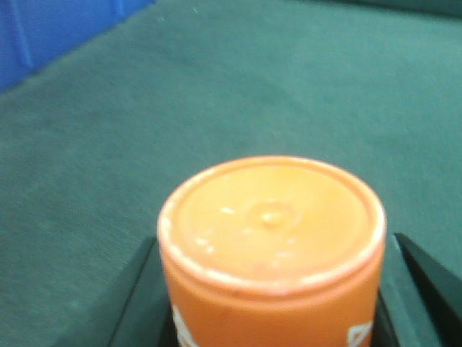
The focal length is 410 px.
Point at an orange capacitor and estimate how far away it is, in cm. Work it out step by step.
Pixel: (270, 260)
Edges: (162, 260), (382, 260)
Size in the image = 382 - 162 = 220 px
Actual size ≈ 3.9 cm
Distance from the camera = focal length * actual size / size in the image = 410 * 3.9 / 220 = 7.3 cm
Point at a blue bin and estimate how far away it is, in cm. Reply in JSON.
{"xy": [59, 13], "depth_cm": 48.8}
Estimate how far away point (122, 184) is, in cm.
33.4
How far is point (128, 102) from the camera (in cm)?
43.5
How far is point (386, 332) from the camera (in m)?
0.092
